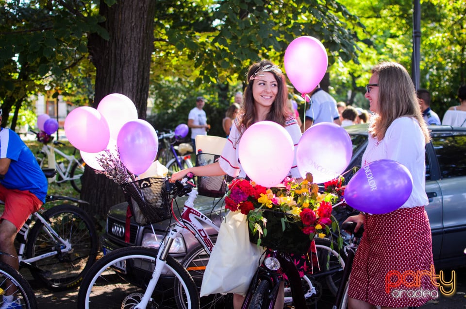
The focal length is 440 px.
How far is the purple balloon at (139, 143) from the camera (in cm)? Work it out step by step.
Edges: (137, 119), (137, 175)
True size ≈ 38.4 cm
Size in pixels = 175 - 119 = 56 px
Depth = focal length · true size / size in pixels = 440 · 38.4 / 56 = 301.7 cm
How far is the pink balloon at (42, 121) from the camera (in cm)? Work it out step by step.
Edges: (46, 114), (38, 129)
True size ≈ 36.7 cm
Size in pixels = √((46 - 38)² + (129 - 114)²) = 17 px
Depth = focal length · true size / size in pixels = 440 · 36.7 / 17 = 949.9 cm
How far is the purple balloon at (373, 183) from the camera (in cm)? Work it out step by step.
Edges: (345, 186), (412, 186)
True size ≈ 35.7 cm
Size in pixels = 412 - 345 = 67 px
Depth = focal length · true size / size in pixels = 440 · 35.7 / 67 = 234.4 cm
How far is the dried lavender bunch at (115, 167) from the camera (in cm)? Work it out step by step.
Edges: (96, 157), (135, 176)
True size ≈ 31.6 cm
Size in pixels = √((135 - 96)² + (176 - 157)²) = 43 px
Depth = focal length · true size / size in pixels = 440 · 31.6 / 43 = 323.3 cm
